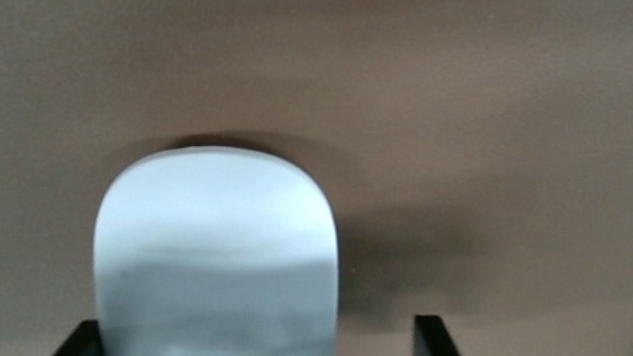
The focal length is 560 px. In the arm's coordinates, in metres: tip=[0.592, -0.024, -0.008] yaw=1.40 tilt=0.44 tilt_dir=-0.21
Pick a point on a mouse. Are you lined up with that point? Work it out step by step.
Mouse: at (217, 295)
Spot straight below the gripper: (264, 332)
Gap right in the image ~ -0.009 m
Gap up in the image ~ 0.032 m
Image right, in the arm's axes = (cos(yaw), sin(yaw)) = (cos(1.40), sin(1.40)) = (0.170, 0.985)
Image up, in the arm's axes = (-sin(yaw), cos(yaw)) = (-0.985, 0.170)
Move = gap right * image right + gap up * image up = -0.009 * (0.170, 0.985) + 0.032 * (-0.985, 0.170) = (-0.033, -0.003) m
New position = tip + move = (0.592, -0.024) + (-0.033, -0.003) = (0.559, -0.027) m
Distance to move = sqrt((-0.033)**2 + (-0.003)**2) = 0.033 m
Lined up (within 0.02 m)? 0.033 >= 0.02, so no
